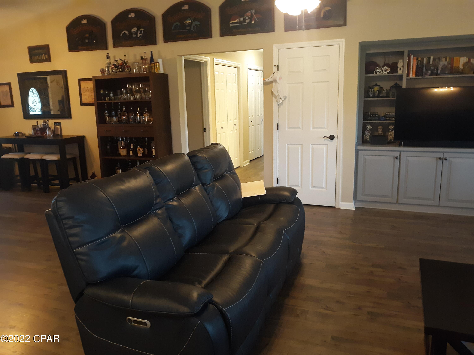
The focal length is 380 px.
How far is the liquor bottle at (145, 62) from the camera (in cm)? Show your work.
Endpoints: (145, 51), (145, 72)
True span ~ 29.0 cm
Apparent span = 72 - 51 = 21 px
Distance = focal length * true span / apparent span = 380 * 29.0 / 21 = 524.8 cm
